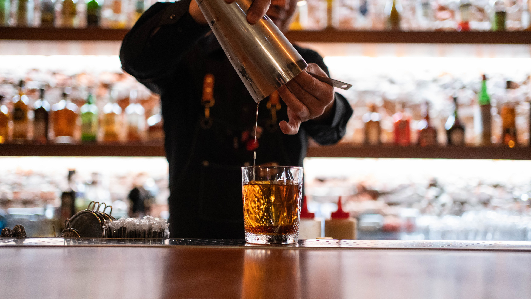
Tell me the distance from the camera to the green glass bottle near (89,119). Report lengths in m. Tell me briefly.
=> The green glass bottle near (89,119) sits about 2.33 m away.
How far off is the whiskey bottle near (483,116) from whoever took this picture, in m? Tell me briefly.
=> Roughly 2.31 m.
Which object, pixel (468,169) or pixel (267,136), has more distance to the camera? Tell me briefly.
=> That's pixel (468,169).
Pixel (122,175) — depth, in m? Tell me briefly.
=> 2.58 m.
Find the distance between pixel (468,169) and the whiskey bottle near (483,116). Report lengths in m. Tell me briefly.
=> 0.36 m or so.
